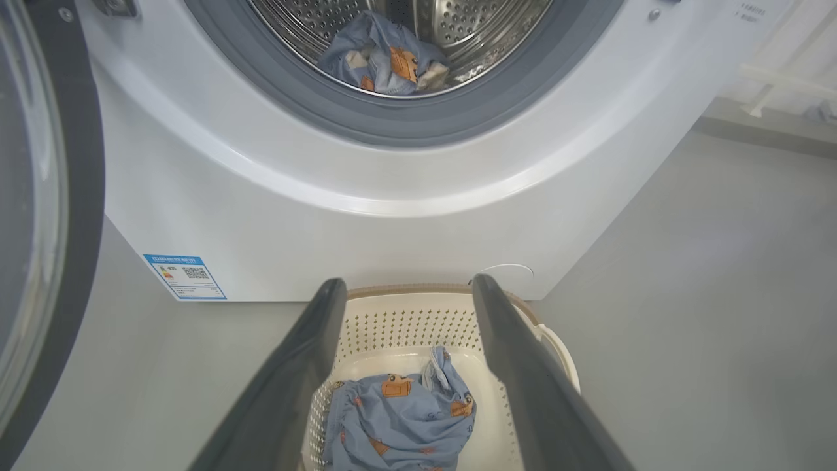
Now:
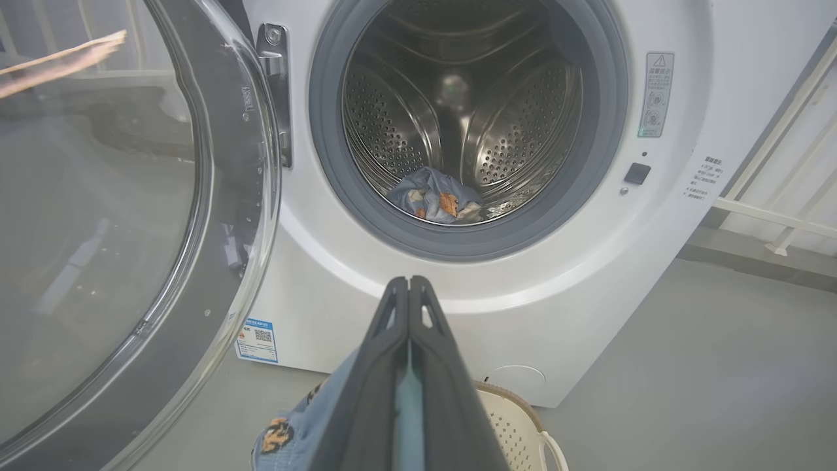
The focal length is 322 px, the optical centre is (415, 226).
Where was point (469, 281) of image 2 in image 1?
[443, 171]
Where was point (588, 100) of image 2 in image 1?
out of view
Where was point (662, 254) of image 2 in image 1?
[693, 106]
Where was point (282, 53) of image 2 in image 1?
out of view
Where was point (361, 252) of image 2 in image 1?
[290, 148]
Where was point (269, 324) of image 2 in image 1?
[197, 259]
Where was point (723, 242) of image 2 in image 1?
hidden
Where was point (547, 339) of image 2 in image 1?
[539, 229]
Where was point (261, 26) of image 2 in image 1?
out of view
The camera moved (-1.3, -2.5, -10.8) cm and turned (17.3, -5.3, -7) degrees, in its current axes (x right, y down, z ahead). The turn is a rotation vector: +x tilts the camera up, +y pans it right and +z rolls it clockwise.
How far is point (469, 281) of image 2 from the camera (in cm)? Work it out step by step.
In image 1: (443, 171)
Lens distortion: small
With the camera's turn undone = (443, 171) rotated by (-17.3, 5.3, 7) degrees = (474, 274)
Disparity in y = 274 − 281 = -7 px, too small to triangulate
Estimated depth ≈ 44.2 cm
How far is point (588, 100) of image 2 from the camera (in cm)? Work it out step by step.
In image 1: out of view, so can't triangulate
Estimated depth ≈ 33.5 cm
